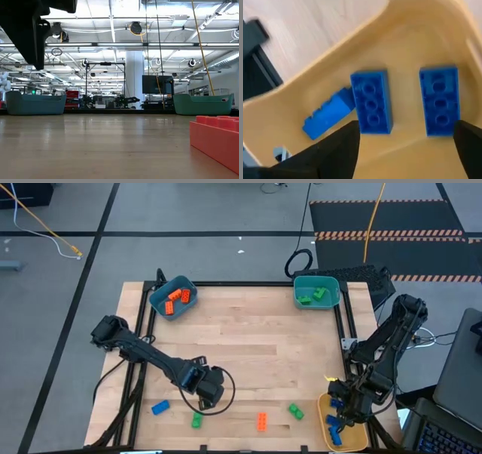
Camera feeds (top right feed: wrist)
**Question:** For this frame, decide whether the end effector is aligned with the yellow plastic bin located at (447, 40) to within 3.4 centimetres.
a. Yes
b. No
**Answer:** b

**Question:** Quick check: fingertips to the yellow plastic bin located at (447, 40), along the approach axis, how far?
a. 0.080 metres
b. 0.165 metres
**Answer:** a

